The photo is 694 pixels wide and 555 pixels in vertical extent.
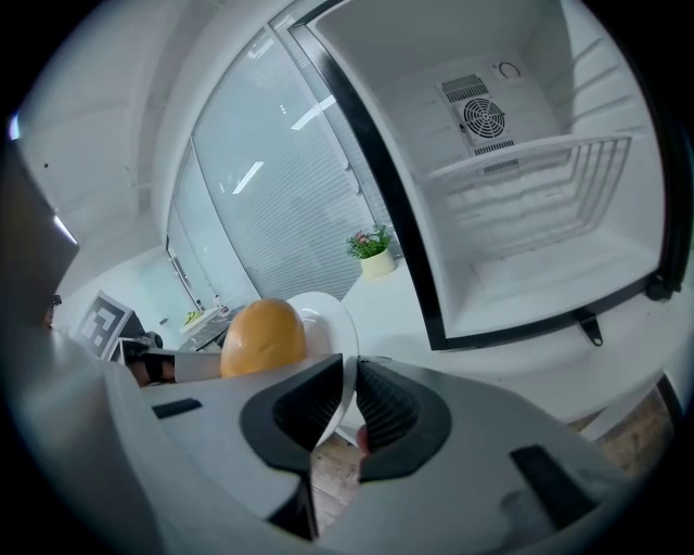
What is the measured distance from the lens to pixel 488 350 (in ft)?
0.537

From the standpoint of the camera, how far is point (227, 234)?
3.626ft

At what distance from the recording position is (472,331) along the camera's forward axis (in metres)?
0.153

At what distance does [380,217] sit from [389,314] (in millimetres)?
428

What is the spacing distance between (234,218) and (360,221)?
92.0 centimetres

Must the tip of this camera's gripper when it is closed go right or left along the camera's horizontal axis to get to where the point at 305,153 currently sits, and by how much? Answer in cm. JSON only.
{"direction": "left", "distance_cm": 18.3}

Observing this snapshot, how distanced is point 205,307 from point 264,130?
10.229ft

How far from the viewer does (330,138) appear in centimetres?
54.5

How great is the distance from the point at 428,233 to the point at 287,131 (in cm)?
85.2

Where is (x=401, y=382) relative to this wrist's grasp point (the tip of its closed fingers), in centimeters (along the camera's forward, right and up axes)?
(-4.1, 3.2, 0.3)

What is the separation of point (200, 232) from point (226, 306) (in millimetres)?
814

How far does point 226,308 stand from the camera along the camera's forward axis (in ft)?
4.694

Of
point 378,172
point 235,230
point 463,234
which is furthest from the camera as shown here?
point 235,230

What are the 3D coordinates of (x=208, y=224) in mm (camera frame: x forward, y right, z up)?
(1174, -1249, 445)

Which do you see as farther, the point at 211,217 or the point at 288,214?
the point at 211,217

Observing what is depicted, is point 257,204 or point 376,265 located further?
point 257,204

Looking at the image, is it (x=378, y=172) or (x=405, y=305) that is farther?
(x=405, y=305)

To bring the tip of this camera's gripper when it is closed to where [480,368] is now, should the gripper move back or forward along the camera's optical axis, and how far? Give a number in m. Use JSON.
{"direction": "forward", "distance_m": 0.045}

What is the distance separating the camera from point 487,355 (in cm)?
16.0

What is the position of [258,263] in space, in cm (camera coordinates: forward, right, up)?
(108.1, -63.7, 7.5)

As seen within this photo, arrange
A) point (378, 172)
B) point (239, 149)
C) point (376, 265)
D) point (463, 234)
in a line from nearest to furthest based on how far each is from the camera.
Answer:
point (378, 172) < point (463, 234) < point (376, 265) < point (239, 149)

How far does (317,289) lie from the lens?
37.54 inches

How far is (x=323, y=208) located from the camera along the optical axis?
0.710 metres

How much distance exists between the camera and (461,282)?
234 mm

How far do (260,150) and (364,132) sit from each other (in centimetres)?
91.1

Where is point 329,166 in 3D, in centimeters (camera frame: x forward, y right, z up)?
(61.0, -7.9, 45.3)

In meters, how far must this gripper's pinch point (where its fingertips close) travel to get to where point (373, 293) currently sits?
0.375
